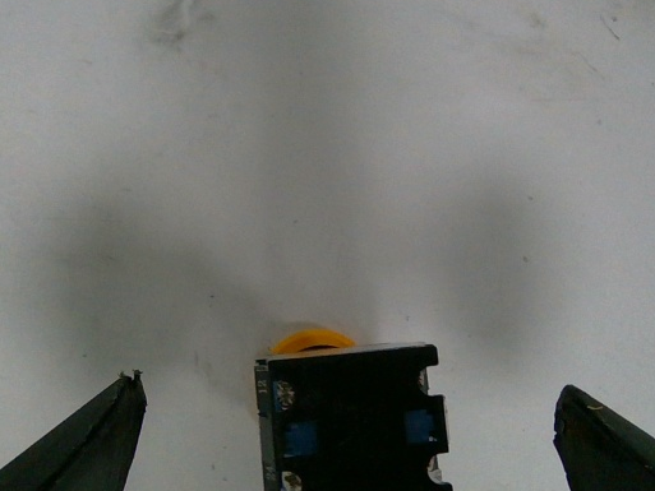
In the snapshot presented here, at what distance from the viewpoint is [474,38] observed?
7.50 inches

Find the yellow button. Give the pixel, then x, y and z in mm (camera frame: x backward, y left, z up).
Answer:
(313, 339), at (-160, 5, -30)

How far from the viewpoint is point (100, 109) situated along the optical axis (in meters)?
0.164

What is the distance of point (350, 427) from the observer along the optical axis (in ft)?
0.340

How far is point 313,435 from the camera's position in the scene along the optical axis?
0.102 m

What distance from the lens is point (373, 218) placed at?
0.563 ft

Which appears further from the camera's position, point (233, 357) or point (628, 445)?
point (233, 357)

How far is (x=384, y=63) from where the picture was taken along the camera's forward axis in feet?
0.600

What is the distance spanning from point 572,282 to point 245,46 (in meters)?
0.138

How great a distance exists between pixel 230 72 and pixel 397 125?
60 mm

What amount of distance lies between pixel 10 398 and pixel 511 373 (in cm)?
15.8

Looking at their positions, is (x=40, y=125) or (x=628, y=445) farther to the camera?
(x=40, y=125)

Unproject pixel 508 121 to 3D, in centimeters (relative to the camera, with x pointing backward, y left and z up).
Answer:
(-18.7, -6.4, 4.4)

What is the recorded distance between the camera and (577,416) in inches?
3.69

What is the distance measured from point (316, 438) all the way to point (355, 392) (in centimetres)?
1.2

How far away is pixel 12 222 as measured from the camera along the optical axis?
0.154 meters

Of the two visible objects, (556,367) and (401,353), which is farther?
(556,367)

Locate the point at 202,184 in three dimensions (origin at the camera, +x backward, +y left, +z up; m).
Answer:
(-0.165, 0.041, 0.020)
